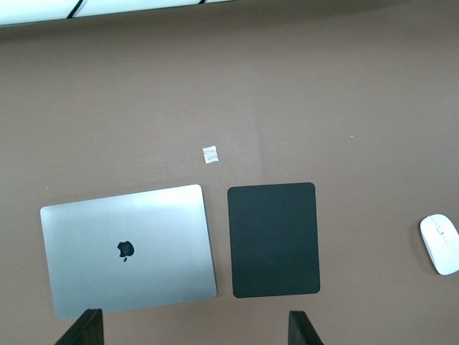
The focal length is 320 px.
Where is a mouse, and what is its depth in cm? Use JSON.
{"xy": [441, 243], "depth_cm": 56.6}
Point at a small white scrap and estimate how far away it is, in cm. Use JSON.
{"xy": [210, 154], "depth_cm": 58.6}
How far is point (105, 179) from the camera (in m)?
0.587
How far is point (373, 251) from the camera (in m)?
0.586
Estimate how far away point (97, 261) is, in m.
0.577
